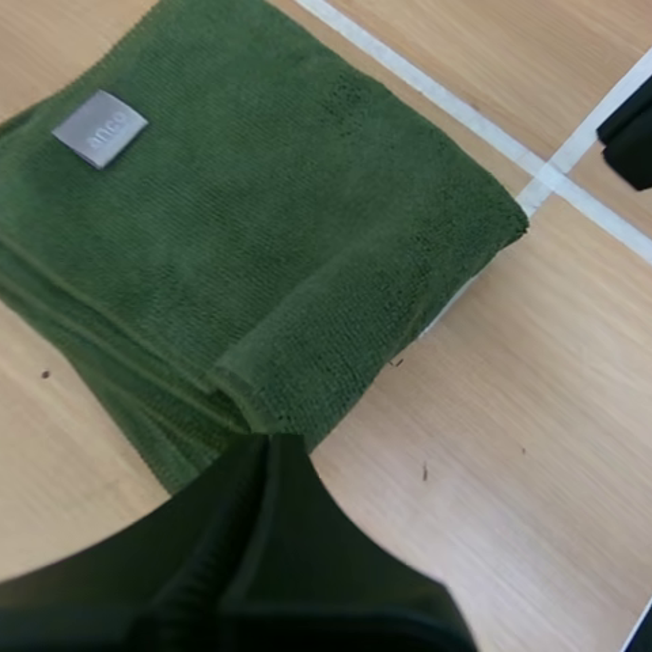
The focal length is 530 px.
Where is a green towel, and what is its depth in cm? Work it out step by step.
Position in the image: (227, 279)
Edge pixels: (69, 358), (374, 81)
Size in pixels = sqrt((374 - 69)^2 + (358 - 81)^2) = 412 px
True size ≈ 18.1 cm
Depth = focal length * true size / size in pixels = 530 * 18.1 / 412 = 23.3 cm
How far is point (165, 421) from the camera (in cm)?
20.7
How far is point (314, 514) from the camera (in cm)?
8.4
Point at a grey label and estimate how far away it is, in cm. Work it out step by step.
Position in the image: (97, 132)
Edge pixels: (80, 108), (122, 150)
Size in pixels = sqrt((122 - 80)^2 + (150 - 108)^2) = 59 px
True size ≈ 2.5 cm
Depth = focal length * true size / size in pixels = 530 * 2.5 / 59 = 22.5 cm
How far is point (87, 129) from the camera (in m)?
0.219
